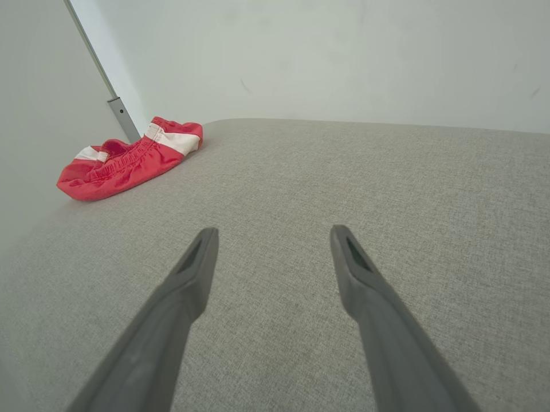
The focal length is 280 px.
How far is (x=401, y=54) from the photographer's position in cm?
47.9

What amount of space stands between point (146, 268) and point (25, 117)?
912 mm

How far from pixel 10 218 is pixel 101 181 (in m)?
0.72

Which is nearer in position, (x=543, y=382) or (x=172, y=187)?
(x=543, y=382)

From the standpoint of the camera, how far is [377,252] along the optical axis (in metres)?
0.19

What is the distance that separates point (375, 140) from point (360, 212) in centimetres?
14.4

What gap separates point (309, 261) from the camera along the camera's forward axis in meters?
0.20

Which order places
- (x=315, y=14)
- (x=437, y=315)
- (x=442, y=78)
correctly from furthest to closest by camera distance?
(x=315, y=14) → (x=442, y=78) → (x=437, y=315)

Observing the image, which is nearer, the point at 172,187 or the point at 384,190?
the point at 384,190

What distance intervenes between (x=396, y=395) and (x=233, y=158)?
1.136 feet

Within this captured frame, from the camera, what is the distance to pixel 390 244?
0.632ft

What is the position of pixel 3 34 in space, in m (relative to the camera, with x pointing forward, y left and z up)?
(0.775, 0.738, 0.469)

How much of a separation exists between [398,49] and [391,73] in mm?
38

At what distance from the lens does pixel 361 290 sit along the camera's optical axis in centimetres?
7.9

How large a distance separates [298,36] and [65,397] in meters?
0.64

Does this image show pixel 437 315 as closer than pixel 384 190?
Yes

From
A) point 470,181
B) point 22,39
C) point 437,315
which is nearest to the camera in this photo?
point 437,315

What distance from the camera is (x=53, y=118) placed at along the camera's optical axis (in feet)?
2.93

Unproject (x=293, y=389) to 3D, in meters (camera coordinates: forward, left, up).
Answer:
(0.141, -0.010, -0.098)

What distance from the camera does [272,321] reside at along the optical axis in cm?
17.3

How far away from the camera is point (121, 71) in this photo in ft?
3.29

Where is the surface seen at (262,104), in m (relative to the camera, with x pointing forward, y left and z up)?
(0.721, 0.029, 0.253)

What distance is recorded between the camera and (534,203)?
0.628 ft
